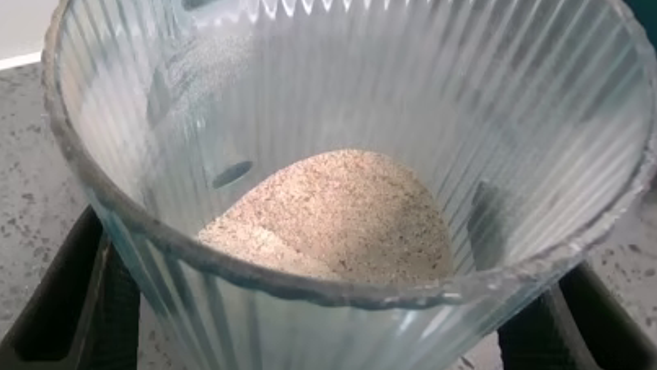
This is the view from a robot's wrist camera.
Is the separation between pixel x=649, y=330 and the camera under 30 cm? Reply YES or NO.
YES.
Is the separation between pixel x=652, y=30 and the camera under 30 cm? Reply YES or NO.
YES.
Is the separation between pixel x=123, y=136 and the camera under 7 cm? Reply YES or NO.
NO.
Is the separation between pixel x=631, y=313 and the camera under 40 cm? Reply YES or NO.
YES.
